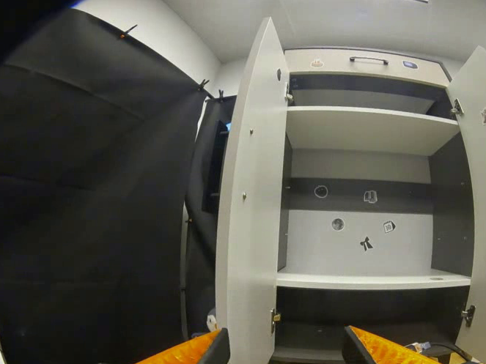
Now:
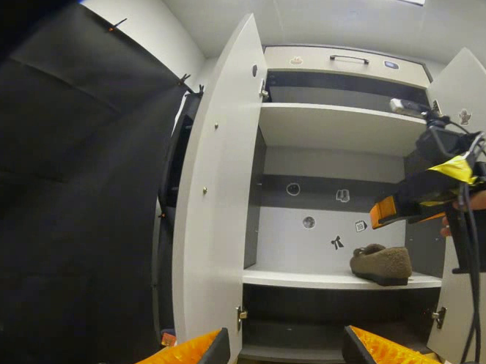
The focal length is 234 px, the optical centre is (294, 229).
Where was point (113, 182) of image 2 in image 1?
[139, 188]
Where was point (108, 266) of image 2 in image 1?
[137, 270]
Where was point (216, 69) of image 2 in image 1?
[245, 74]
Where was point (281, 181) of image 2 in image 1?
[308, 184]
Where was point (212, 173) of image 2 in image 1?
[250, 178]
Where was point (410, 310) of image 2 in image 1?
[438, 310]
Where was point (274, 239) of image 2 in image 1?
[304, 241]
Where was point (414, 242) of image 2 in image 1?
[442, 241]
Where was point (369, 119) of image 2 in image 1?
[393, 120]
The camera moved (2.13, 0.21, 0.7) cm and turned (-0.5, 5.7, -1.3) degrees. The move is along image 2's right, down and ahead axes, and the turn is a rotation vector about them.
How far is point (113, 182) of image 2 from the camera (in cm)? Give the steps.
Same point in image 1: (139, 188)
Lens distortion: too large to triangulate
Estimated depth ≈ 61.4 cm
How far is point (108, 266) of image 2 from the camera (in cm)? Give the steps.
Same point in image 1: (137, 270)
Lens distortion: too large to triangulate
Estimated depth ≈ 61.6 cm
